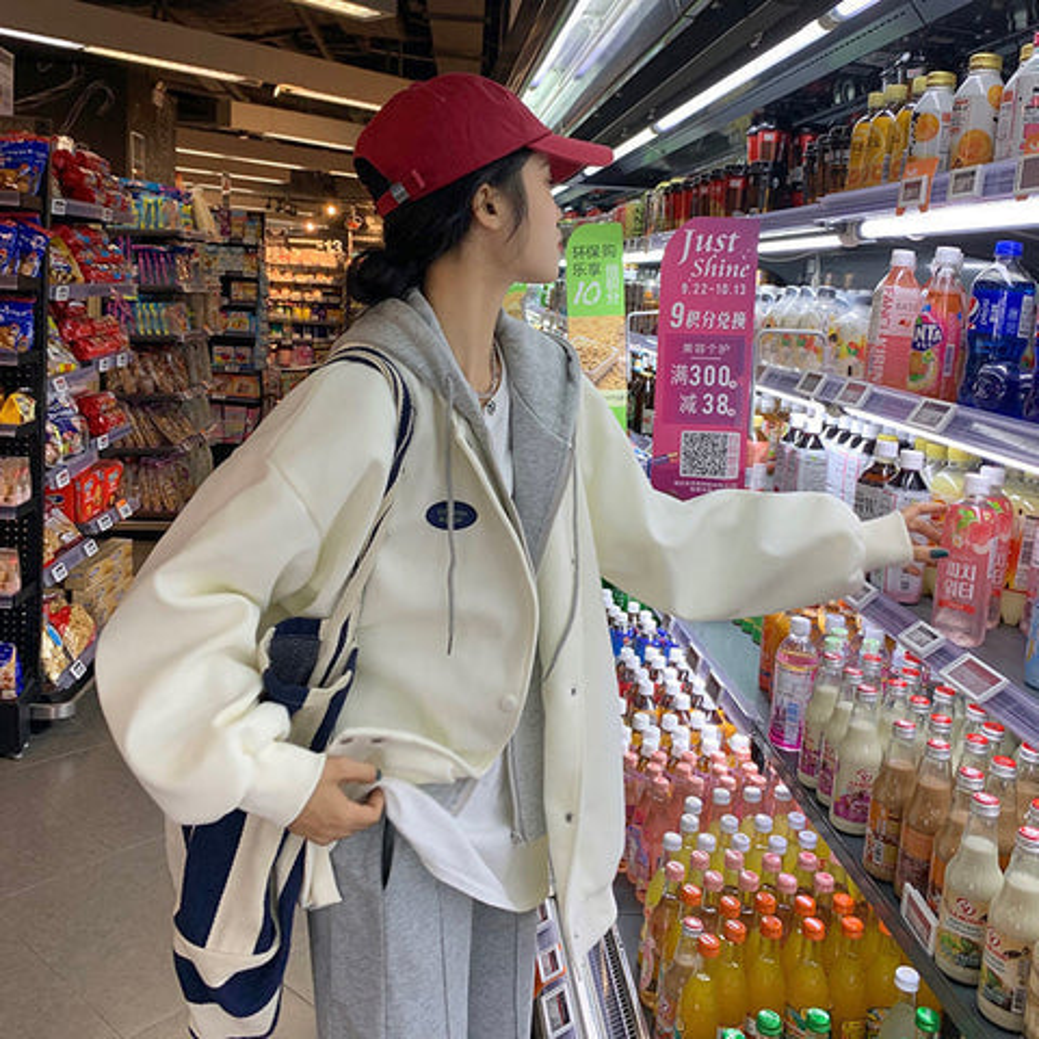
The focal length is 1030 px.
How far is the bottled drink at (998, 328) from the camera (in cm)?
166.0
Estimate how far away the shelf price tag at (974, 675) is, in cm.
144.6
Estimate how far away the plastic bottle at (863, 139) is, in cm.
198.7
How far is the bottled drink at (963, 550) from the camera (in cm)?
166.7
